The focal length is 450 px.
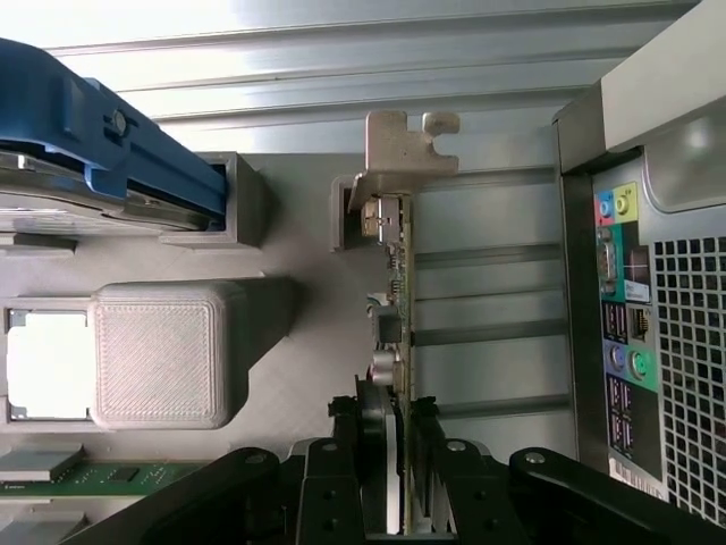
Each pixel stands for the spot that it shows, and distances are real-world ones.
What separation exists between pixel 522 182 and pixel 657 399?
0.382 ft

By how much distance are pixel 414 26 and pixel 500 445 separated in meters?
0.22

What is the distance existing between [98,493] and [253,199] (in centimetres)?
15.0

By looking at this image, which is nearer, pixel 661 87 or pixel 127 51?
pixel 661 87

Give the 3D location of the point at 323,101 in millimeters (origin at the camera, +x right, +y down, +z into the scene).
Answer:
(-20, -91, 229)

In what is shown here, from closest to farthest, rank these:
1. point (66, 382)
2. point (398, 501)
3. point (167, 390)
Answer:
point (167, 390), point (398, 501), point (66, 382)

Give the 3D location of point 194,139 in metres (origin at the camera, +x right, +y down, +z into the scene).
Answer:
(-0.087, -0.072, 0.231)

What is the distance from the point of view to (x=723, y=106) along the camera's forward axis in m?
0.12

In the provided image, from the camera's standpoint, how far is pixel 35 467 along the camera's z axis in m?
0.20

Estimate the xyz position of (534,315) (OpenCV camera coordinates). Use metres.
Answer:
(0.090, 0.019, 0.231)

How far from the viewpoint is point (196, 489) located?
87 mm

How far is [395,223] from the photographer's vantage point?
0.457ft

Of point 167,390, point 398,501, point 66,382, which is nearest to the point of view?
point 167,390

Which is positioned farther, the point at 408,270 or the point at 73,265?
the point at 73,265

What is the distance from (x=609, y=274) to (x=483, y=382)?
3.17 inches

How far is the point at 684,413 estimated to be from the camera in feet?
0.54

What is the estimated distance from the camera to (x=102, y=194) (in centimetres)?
10.2

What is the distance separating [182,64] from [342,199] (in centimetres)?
12.3

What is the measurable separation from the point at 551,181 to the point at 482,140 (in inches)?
1.63

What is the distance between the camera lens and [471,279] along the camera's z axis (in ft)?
0.76

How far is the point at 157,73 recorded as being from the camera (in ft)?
0.75

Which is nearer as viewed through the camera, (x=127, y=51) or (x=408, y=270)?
(x=408, y=270)

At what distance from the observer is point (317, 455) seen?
103mm
